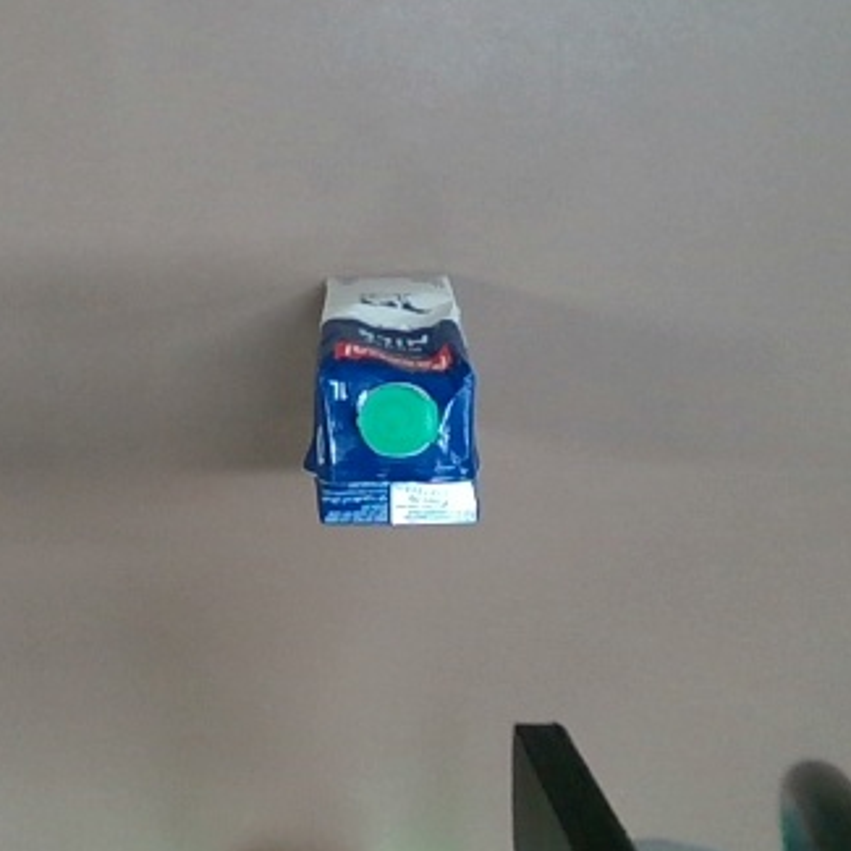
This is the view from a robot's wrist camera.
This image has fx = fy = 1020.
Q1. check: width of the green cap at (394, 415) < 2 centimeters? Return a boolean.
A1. false

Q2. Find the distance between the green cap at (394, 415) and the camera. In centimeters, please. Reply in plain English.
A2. The green cap at (394, 415) is at a depth of 44.7 centimeters.

